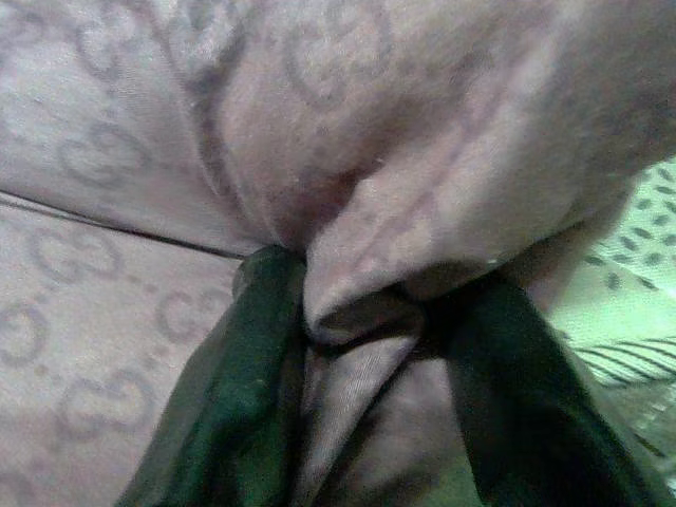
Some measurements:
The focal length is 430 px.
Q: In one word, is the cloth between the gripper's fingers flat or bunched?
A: Bunched
Q: how far is it the surface at (312, 80) to the point seen at (349, 136)
A: about 9 millimetres
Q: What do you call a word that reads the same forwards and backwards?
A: A palindrome
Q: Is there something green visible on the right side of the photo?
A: Yes, a light green patterned surface is visible there.
Q: What's the distance to the surface at (144, 252) from the camera position?
A: about 100 millimetres
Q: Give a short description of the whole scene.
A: Two dark gripper fingers reach in from the bottom of the view and pinch a fold of pale pinkish fabric printed with a repeating letter-like pattern. The fabric fills most of the picture, and a light green surface with dark leaf-like marks and stripes shows at the right.
